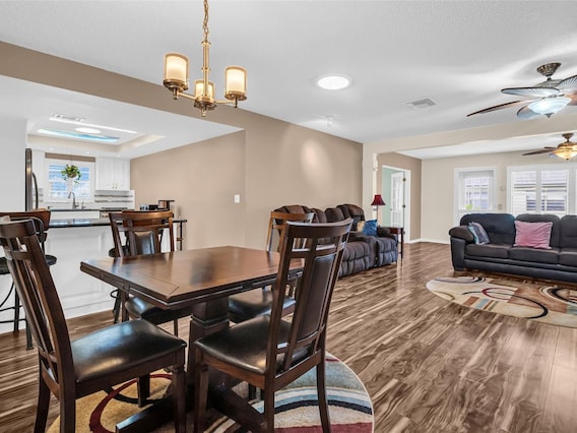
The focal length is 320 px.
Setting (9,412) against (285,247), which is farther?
(9,412)

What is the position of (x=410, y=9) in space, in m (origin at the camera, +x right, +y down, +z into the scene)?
(0.84, -1.42, 2.14)

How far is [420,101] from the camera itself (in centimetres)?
399

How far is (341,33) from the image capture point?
2.47 metres

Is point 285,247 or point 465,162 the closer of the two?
point 285,247

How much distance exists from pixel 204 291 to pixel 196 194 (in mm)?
4552

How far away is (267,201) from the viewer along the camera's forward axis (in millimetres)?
4892

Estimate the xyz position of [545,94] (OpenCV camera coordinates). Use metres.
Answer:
(2.25, -1.07, 2.69)

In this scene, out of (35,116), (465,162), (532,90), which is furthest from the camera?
(465,162)

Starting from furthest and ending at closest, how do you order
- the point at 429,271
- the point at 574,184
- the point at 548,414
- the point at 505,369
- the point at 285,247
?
the point at 574,184 → the point at 429,271 → the point at 505,369 → the point at 548,414 → the point at 285,247

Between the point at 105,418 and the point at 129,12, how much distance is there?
101 inches

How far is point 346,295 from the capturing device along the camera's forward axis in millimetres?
3925

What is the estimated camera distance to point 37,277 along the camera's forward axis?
114 cm

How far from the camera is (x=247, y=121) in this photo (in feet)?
14.9

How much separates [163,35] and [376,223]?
460 centimetres

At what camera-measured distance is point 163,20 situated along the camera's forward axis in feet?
7.75

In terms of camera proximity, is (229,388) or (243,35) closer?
(229,388)

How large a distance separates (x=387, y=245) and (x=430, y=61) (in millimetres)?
3421

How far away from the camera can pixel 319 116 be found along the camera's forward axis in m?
4.78

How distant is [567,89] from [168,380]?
3858mm

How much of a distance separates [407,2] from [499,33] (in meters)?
0.92

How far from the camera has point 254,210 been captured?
15.4 ft

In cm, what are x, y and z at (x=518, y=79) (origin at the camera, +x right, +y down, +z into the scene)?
(246, -146, 329)
